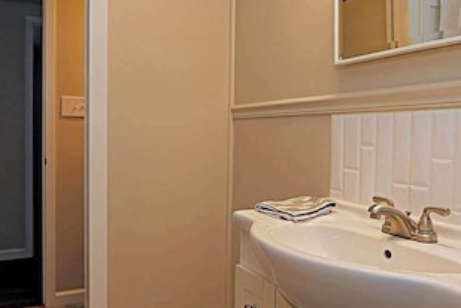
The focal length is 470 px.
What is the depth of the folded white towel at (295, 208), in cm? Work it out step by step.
Edges: (257, 212), (335, 201)
Actual span ≈ 24.0 cm
Span in the image = √((335 - 257)² + (212 - 201)²) = 79 px
Depth = focal length · actual span / span in the image = 470 · 24.0 / 79 = 142.8 cm
